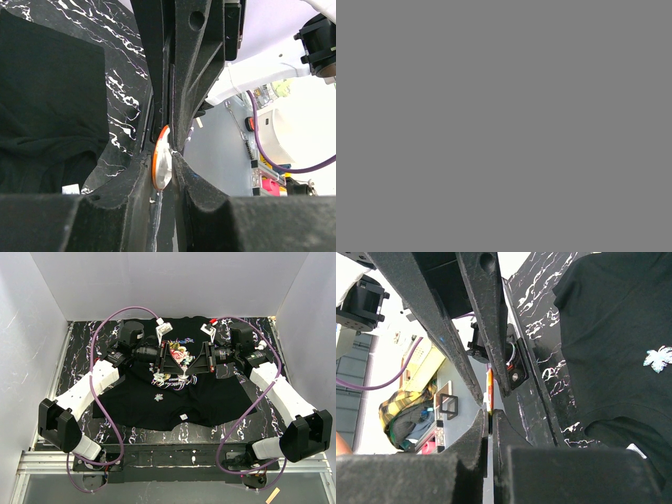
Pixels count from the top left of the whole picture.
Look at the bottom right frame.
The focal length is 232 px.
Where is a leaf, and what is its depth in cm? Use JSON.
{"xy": [660, 356], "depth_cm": 32.9}
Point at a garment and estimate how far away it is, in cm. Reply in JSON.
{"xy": [642, 316], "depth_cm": 36.3}
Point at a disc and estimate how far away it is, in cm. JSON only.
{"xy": [489, 392], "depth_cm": 14.1}
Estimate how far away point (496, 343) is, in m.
0.138
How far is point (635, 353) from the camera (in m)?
0.359
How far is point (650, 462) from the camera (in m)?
0.307
